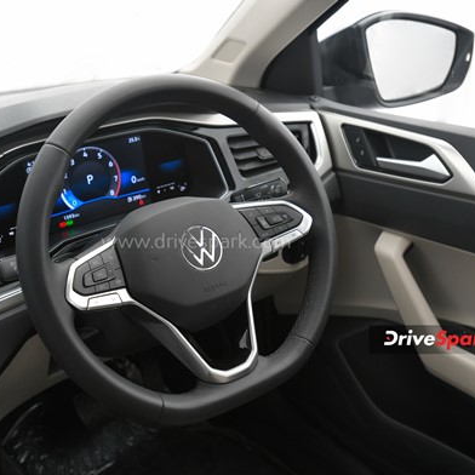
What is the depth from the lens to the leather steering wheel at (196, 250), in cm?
74.5
